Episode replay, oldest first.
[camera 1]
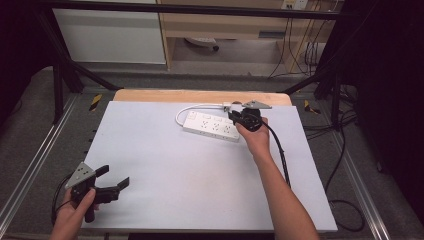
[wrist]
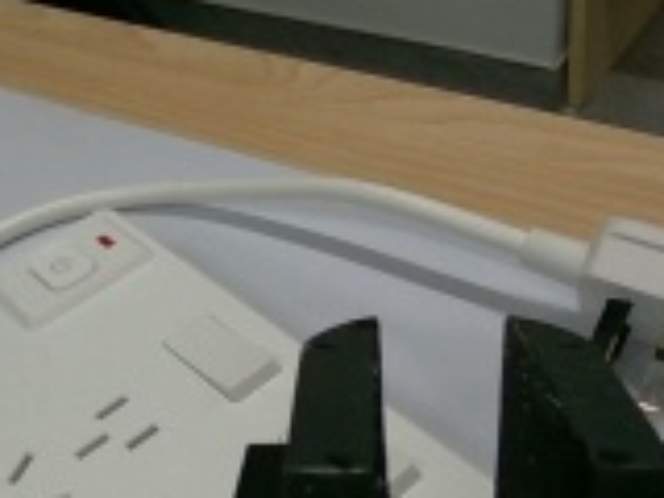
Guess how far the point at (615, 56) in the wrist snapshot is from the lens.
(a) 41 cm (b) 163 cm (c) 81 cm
b
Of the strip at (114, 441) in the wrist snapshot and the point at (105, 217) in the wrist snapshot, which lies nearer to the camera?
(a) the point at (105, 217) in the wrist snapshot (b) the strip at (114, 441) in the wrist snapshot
b
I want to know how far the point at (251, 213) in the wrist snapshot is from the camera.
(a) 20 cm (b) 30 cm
b
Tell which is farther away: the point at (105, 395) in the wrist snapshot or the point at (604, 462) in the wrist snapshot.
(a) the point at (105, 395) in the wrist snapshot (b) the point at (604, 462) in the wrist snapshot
a
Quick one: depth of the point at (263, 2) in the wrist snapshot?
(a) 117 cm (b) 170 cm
b
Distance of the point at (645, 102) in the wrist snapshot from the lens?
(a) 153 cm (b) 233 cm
a
